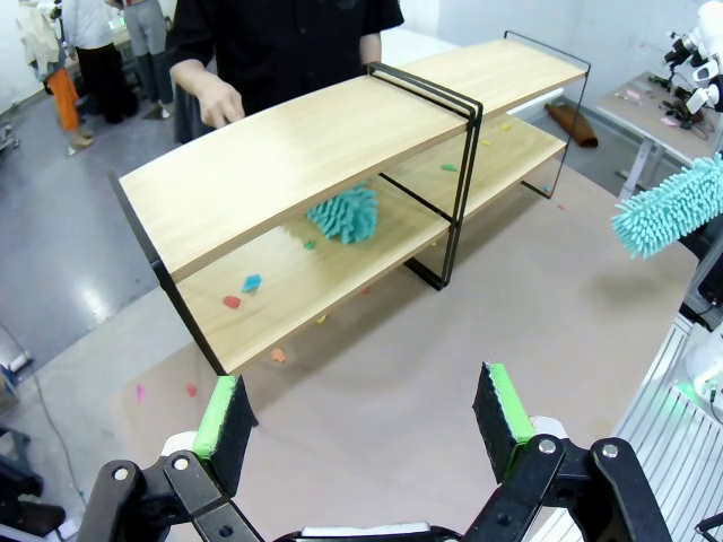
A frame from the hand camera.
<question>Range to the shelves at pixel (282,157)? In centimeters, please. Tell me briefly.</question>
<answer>About 42 cm.</answer>
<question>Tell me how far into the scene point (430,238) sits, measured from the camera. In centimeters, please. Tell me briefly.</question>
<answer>Depth: 60 cm.</answer>
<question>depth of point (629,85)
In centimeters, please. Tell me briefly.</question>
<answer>It's 174 cm away.</answer>
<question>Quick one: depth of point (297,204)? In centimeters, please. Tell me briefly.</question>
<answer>I'd estimate 37 cm.</answer>
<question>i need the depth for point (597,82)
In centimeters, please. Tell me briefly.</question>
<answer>I'd say 281 cm.</answer>
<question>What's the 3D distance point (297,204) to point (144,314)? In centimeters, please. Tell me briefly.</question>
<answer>Straight line: 158 cm.</answer>
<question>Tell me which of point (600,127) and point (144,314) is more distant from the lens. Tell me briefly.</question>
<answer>Point (600,127) is farther.</answer>
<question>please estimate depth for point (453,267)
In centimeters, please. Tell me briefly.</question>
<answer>Point (453,267) sits about 77 cm away.</answer>
